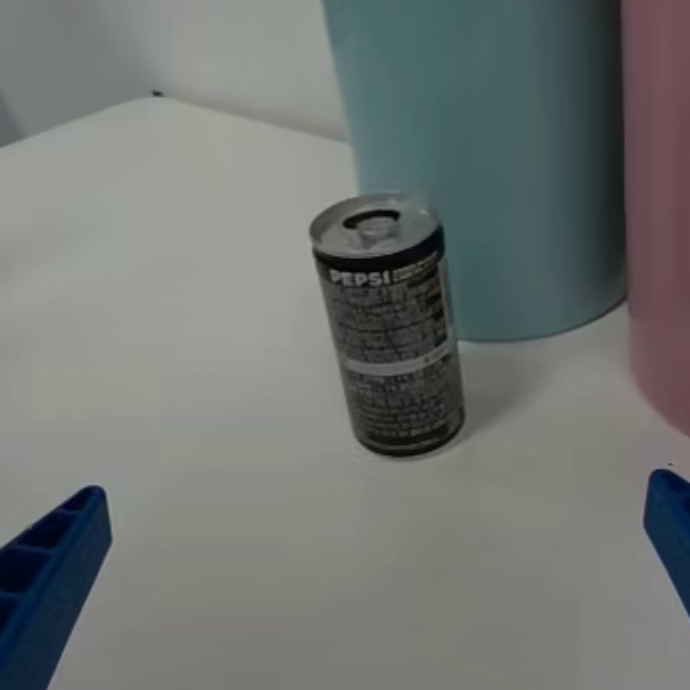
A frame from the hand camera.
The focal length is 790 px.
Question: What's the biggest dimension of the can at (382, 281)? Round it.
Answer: Approx. 11 centimetres.

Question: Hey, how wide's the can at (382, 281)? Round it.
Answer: Approx. 5 centimetres.

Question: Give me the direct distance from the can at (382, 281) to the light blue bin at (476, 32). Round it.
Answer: Approx. 11 centimetres.

